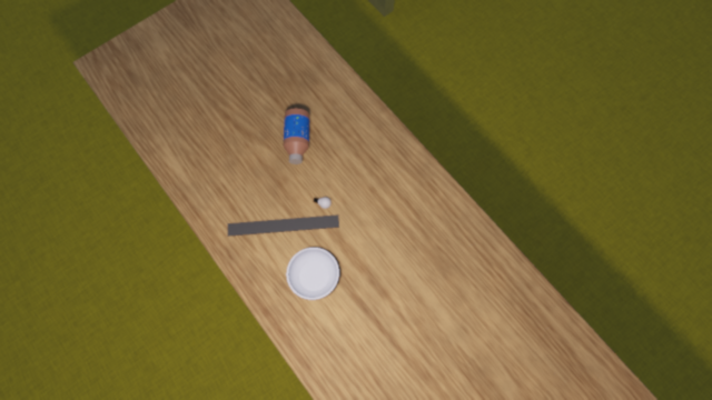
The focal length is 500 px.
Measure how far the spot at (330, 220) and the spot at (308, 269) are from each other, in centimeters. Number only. 12
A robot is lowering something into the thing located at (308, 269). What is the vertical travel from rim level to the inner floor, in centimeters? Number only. 4
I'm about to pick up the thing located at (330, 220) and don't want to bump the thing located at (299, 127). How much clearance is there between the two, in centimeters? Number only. 13
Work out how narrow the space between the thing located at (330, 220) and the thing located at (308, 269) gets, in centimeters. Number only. 6
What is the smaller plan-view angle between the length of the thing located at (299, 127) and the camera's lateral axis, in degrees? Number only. 90
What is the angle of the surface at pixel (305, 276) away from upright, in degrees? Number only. 88
